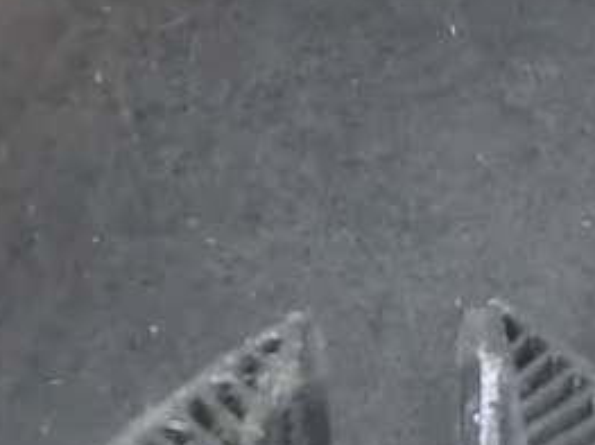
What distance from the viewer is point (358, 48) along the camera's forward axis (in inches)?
6.80

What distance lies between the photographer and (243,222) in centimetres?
16.5

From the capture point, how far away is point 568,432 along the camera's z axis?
0.106 meters

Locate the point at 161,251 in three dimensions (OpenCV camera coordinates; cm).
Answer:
(-2.1, 0.5, 16.4)

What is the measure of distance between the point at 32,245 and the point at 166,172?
0.023 m

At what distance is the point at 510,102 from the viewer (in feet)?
0.555

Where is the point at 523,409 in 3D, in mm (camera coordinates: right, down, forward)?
(24, 20, 110)

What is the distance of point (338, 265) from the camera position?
0.162 meters

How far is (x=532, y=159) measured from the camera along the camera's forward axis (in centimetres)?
16.6

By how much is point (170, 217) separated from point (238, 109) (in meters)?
0.021

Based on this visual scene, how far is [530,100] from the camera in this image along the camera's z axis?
6.66 inches

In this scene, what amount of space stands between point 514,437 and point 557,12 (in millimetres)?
92

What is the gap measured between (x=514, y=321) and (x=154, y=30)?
0.274 feet

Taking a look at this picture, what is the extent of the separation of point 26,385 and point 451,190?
0.072m

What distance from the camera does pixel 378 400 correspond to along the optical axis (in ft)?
0.511

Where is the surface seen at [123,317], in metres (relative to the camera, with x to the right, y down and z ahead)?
(-0.026, 0.014, 0.161)

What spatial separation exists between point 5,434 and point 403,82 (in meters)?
0.082

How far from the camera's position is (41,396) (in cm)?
15.8
